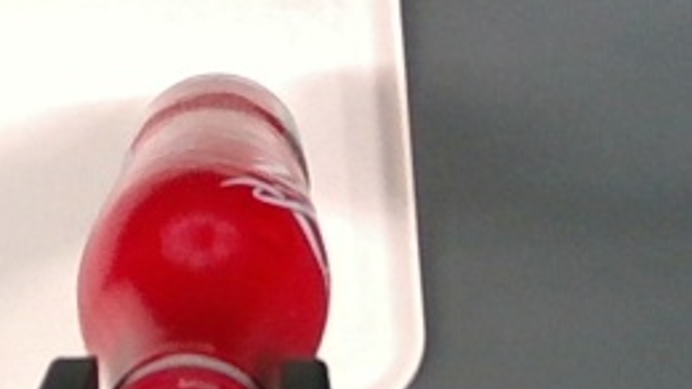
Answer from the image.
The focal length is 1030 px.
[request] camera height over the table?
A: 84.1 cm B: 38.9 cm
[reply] B: 38.9 cm
